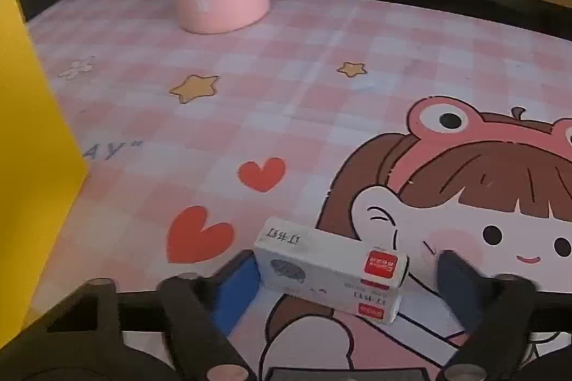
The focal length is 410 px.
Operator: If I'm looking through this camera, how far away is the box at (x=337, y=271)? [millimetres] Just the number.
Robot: 136
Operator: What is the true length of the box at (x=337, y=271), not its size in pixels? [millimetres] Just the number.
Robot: 55
